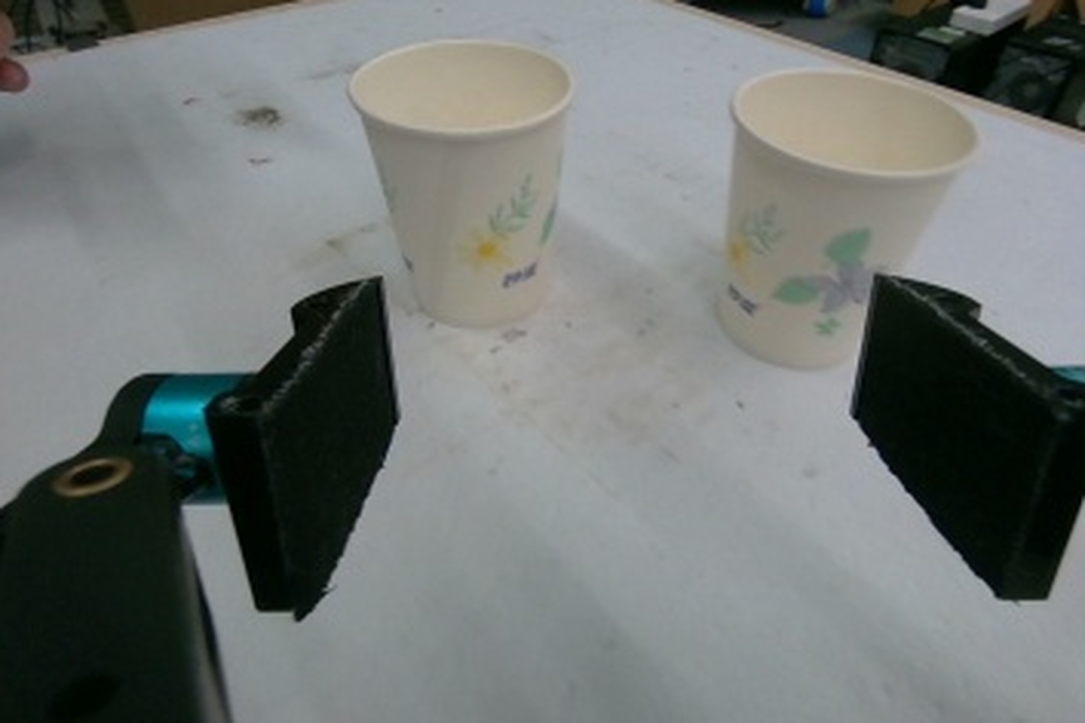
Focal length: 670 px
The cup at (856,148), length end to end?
9.8 cm
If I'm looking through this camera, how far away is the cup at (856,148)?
22.9 cm
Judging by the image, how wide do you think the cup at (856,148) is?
5.6 cm
